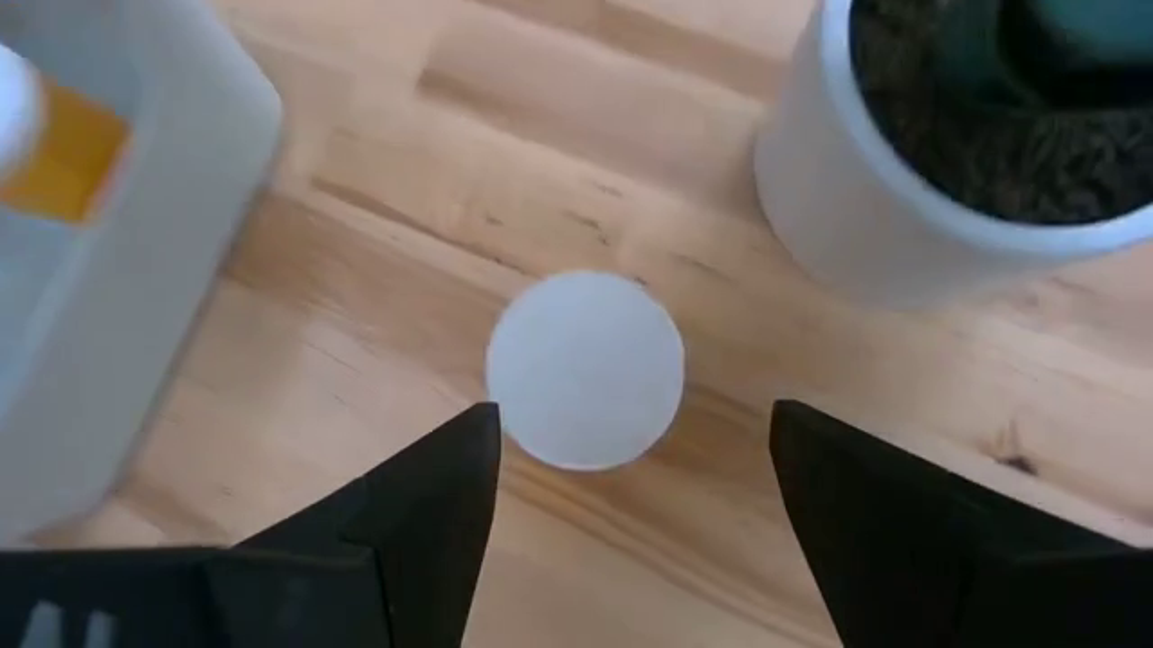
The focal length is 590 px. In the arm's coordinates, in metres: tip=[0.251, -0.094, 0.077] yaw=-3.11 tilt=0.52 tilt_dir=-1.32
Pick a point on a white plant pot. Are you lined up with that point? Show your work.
White plant pot: at (937, 180)
Spot straight below the gripper: (653, 420)
Offset right in the picture ~ 0.068 m
Offset up in the picture ~ 0.056 m
Picture right, in the arm's axes = (cos(yaw), sin(yaw)) = (cos(-3.11), sin(-3.11)) = (-1.000, -0.032)
Picture up, in the arm's axes = (-sin(yaw), cos(yaw)) = (0.032, -1.000)
Move = offset right * picture right + offset up * picture up = 0.068 * (-1.000, -0.032) + 0.056 * (0.032, -1.000) = (-0.066, -0.058) m
New position = tip + move = (0.251, -0.094) + (-0.066, -0.058) = (0.185, -0.152) m
Distance to move = sqrt((-0.066)**2 + (-0.058)**2) = 0.088 m
Lined up (within 0.02 m)? 0.088 >= 0.02, so no
